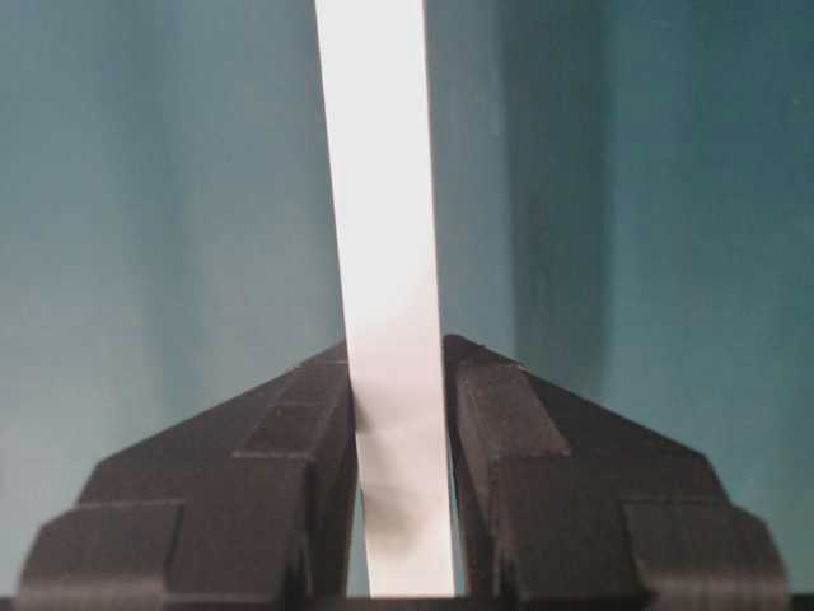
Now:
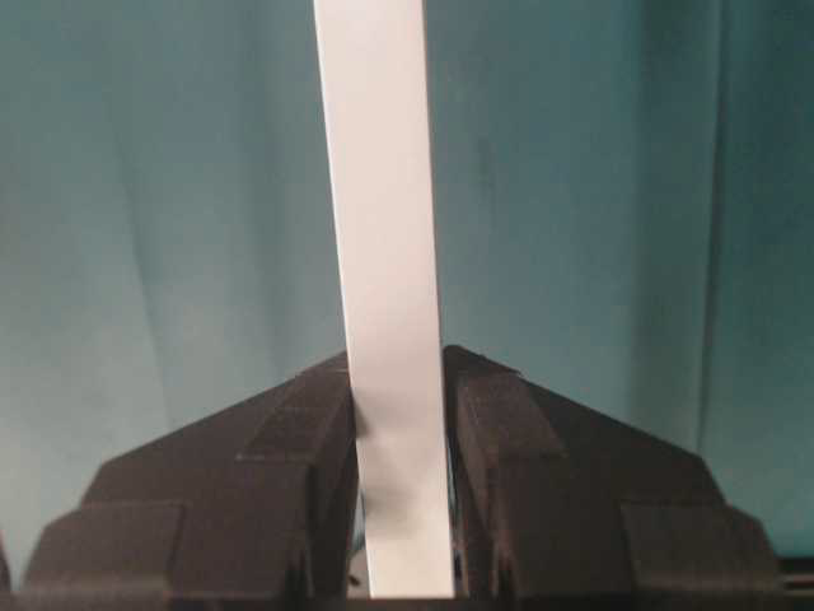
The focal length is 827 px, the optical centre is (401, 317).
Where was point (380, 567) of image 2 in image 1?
moved
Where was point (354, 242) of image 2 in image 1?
moved
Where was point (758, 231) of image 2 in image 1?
out of view
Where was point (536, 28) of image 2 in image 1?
out of view
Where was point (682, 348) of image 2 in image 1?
out of view
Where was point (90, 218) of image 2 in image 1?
out of view
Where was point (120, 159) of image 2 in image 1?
out of view
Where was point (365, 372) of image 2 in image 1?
moved
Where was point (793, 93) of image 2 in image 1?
out of view
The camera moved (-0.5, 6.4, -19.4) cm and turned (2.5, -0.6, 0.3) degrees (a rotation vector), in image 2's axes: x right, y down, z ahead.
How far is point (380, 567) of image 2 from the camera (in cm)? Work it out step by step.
In image 1: it moved, so can't triangulate
Depth ≈ 14.3 cm
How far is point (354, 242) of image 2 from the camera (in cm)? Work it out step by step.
In image 1: it moved, so can't triangulate
Depth ≈ 12.4 cm
